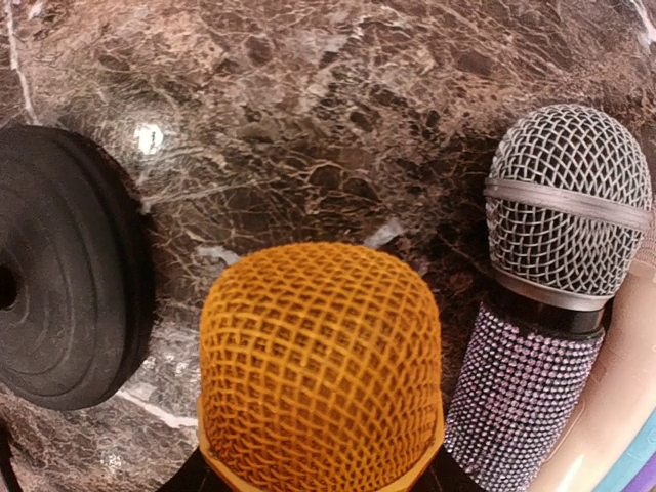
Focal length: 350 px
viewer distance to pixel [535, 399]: 7.7 cm
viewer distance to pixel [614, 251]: 6.4 cm
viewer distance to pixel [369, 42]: 9.7 cm
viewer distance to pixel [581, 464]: 9.4 cm
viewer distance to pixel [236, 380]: 6.2 cm
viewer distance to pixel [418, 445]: 6.6 cm
